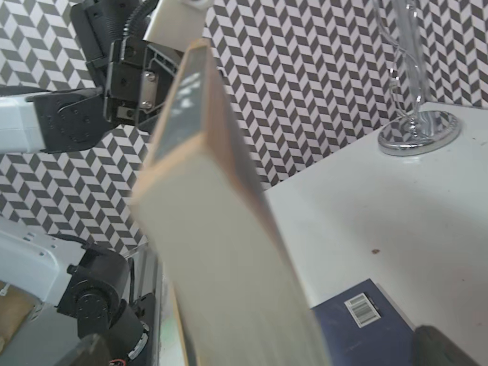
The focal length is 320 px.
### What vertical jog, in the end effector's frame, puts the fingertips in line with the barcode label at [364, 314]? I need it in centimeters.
down 20.4

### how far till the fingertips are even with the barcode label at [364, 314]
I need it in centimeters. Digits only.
18.3

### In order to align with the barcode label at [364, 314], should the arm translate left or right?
right

